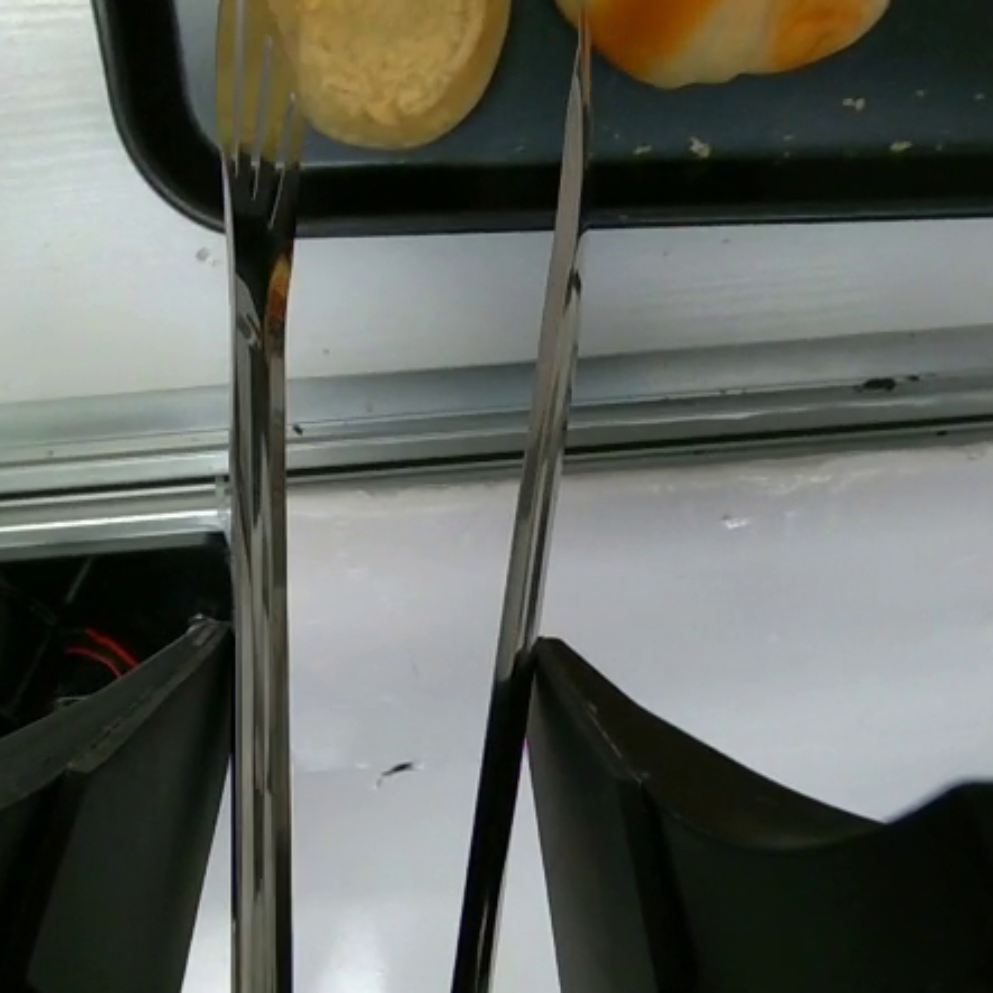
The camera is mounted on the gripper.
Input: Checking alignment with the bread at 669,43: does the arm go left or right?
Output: Right.
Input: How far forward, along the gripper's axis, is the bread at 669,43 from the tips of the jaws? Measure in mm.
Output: 153 mm.
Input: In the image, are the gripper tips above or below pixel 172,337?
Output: Below.
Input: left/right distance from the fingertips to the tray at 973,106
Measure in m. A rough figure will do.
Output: Right by 0.18 m.
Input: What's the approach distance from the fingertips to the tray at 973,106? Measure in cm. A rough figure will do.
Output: 19 cm.
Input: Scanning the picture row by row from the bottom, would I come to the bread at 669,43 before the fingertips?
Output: No.
